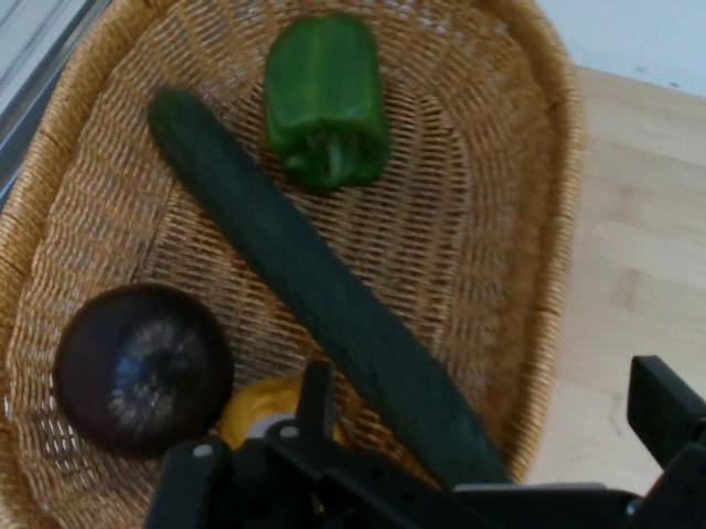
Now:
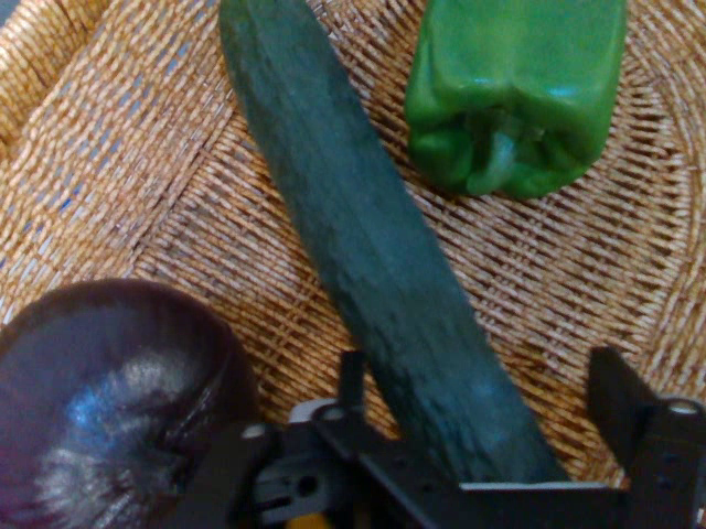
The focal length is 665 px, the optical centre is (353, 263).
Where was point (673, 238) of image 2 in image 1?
[464, 181]
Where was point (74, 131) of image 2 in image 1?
[77, 214]
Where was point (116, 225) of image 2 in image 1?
[116, 268]
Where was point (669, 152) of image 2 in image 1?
[449, 130]
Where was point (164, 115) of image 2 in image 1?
[130, 192]
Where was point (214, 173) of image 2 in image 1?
[170, 220]
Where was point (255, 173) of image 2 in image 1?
[196, 213]
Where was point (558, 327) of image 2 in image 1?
[408, 254]
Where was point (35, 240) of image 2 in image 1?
[69, 287]
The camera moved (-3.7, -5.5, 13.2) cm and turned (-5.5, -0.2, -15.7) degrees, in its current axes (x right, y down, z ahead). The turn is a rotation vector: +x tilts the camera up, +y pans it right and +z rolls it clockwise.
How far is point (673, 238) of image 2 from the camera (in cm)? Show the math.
Same point in image 1: (464, 181)
Lens distortion: small
Without the rotation = (464, 181) rotated by (5.5, 0.2, 15.7) degrees = (495, 150)
Disparity in x = 495 − 673 = -178 px
Pixels from centre = 495 − 353 = 142 px
Depth = (focal length × move right − pixels from centre × move ahead) ÷ disparity = (665 × (-3.7) − 142 × 13.2) ÷ (-178) = (-2460.5 − 1874.4) ÷ (-178) = -4334.9 ÷ (-178) = 24.4 cm
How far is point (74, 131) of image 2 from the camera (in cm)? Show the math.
Same point in image 1: (77, 214)
Lens distortion: small
Without the rotation = (77, 214) rotated by (5.5, 0.2, 15.7) degrees = (108, 76)
Disparity in y = 76 − 131 = -55 px
Pixels from centre = 76 − 263 = -187 px
Depth = (focal length × move down − pixels from centre × move ahead) ÷ disparity = (665 × (-5.5) − (-187) × 13.2) ÷ (-55) = (-3657.5 − (-2468.4)) ÷ (-55) = -1189.1 ÷ (-55) = 21.6 cm
